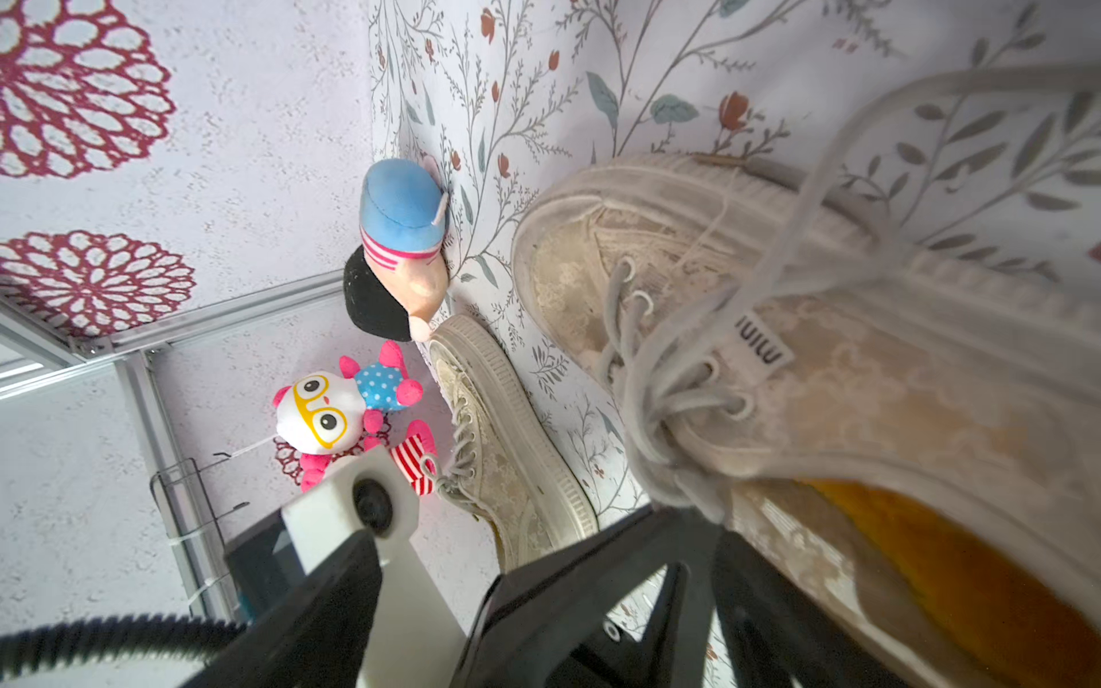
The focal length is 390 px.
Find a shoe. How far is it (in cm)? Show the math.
Position in the image: (506, 479)
Edges: (443, 470), (536, 417)
Span in the image = √((536 - 443)² + (470 - 417)²) = 107 px
Real span ≈ 9.5 cm
Depth = focal length · real span / span in the image = 390 · 9.5 / 107 = 34.6 cm
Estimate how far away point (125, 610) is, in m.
0.478
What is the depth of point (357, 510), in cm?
11.9
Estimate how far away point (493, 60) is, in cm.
24.1
